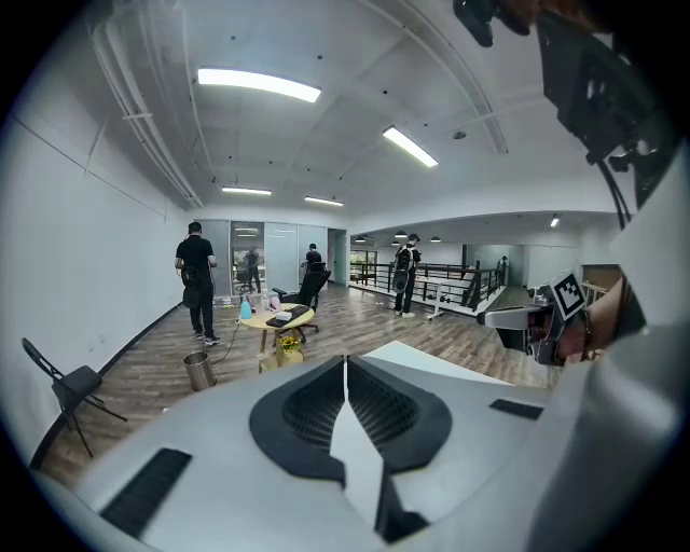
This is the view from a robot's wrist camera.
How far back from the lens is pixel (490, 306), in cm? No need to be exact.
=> The camera is 345 cm from pixel (490, 306).
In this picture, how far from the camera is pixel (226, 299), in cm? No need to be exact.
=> Roughly 415 cm.
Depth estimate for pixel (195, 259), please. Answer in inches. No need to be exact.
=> About 66 in from the camera.
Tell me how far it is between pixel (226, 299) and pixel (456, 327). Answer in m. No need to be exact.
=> About 5.70 m, straight-line.
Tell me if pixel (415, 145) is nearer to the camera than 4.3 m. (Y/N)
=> Y
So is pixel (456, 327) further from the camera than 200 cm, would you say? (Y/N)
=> Y
